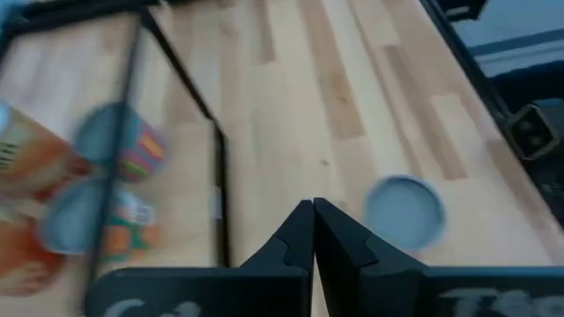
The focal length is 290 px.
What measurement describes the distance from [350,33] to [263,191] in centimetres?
26.9

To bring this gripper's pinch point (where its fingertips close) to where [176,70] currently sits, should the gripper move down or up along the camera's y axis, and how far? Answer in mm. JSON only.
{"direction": "up", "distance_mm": 101}

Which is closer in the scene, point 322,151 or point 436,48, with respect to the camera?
point 322,151

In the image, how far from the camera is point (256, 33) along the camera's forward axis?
44.4 cm

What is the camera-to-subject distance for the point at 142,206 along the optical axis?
0.26 meters

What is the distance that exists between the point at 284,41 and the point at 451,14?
24.2cm

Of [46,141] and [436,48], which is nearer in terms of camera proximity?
[46,141]

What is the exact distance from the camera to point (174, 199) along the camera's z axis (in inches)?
11.11

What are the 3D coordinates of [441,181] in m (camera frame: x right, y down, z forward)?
(0.166, 0.022, 0.300)

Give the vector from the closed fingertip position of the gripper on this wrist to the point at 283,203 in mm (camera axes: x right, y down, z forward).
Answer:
(-12, 27, 202)

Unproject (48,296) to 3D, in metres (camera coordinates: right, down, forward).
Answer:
(-0.217, 0.124, 0.259)

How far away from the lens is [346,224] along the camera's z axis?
8.1 cm

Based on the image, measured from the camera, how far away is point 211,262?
0.26 meters

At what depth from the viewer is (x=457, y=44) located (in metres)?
0.38

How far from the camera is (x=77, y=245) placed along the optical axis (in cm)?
21.5

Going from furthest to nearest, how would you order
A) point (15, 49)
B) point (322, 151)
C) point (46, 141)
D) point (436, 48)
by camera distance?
point (15, 49) → point (436, 48) → point (322, 151) → point (46, 141)

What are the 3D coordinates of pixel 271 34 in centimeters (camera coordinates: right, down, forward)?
(-2.0, -19.5, 43.8)

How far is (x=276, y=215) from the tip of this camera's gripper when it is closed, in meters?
0.20

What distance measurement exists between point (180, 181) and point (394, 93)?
0.27m

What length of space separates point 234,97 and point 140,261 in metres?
0.23

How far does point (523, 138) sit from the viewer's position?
0.28 meters

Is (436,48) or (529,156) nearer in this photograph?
(529,156)

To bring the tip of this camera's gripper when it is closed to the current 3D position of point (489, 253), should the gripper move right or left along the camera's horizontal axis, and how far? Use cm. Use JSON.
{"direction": "right", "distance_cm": 18.1}

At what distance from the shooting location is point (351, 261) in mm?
62

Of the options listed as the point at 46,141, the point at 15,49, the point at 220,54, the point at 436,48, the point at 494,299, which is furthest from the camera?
the point at 15,49

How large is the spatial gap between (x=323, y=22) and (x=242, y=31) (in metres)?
0.13

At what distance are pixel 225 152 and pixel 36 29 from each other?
49.1 cm
